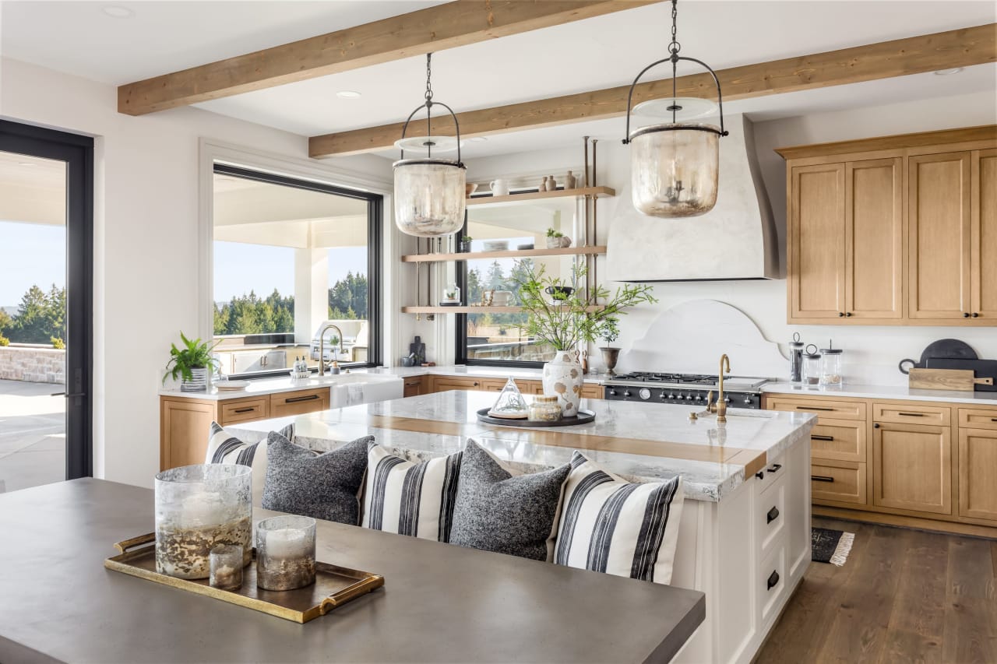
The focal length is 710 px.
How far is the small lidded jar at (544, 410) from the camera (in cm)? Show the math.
Endpoints: (528, 408), (561, 408)
True size ≈ 13.9 cm
Apparent size = 561 - 528 = 33 px
Distance = focal length × true size / apparent size = 710 × 13.9 / 33 = 299.1 cm
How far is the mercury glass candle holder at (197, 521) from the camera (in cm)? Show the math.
Endpoints: (204, 463), (204, 578)
True size ≈ 21.8 cm
Apparent size = 578 - 463 = 115 px
Distance = focal length × true size / apparent size = 710 × 21.8 / 115 = 134.6 cm
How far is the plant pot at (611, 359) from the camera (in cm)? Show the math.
Endpoints: (609, 346), (609, 375)
True size ≈ 23.6 cm
Apparent size = 375 - 346 = 29 px
Distance = focal length × true size / apparent size = 710 × 23.6 / 29 = 577.8 cm
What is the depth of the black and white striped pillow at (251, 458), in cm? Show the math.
Endpoints: (207, 438), (293, 438)
True size ≈ 30.6 cm
Apparent size = 293 - 207 = 86 px
Distance = focal length × true size / apparent size = 710 × 30.6 / 86 = 252.6 cm
